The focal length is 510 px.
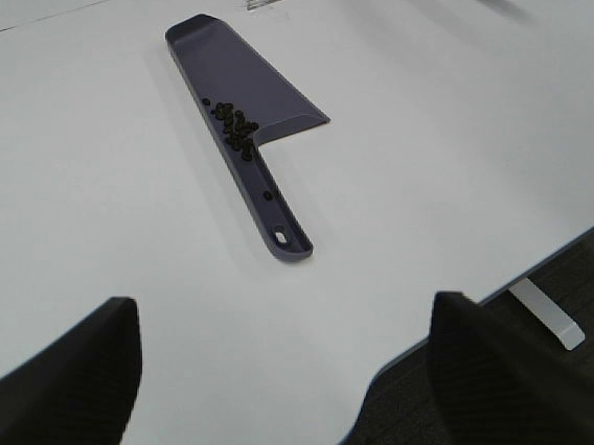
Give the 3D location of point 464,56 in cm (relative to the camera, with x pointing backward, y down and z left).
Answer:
(-53.4, -17.2, -17.3)

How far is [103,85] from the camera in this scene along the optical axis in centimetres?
50.5

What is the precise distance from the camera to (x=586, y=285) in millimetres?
1075

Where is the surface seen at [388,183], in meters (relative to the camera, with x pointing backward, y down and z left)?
(-0.440, -0.034, -0.078)

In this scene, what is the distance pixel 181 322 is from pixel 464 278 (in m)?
0.210

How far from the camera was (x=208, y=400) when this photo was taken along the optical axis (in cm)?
34.0

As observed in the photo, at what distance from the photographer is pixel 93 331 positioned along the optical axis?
97 mm

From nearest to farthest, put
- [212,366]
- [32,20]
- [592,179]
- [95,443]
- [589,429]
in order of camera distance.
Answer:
[589,429], [95,443], [212,366], [592,179], [32,20]

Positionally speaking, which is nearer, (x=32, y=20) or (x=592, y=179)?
(x=592, y=179)

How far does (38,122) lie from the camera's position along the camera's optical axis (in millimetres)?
476

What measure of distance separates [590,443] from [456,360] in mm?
41

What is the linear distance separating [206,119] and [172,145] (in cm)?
4.0

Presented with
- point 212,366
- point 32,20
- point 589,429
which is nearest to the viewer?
point 589,429

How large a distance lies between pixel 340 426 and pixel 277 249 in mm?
128

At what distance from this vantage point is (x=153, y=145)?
0.462 meters

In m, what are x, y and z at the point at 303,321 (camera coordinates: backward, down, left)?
(-0.371, 0.070, -0.005)

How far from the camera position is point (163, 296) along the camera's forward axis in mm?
381

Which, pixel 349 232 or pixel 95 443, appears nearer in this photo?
pixel 95 443

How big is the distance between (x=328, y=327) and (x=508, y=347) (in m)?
0.279

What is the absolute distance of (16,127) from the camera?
0.472 metres

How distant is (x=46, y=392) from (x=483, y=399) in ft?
0.242

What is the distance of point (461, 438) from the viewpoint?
0.107m

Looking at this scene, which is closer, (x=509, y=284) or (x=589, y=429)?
(x=589, y=429)
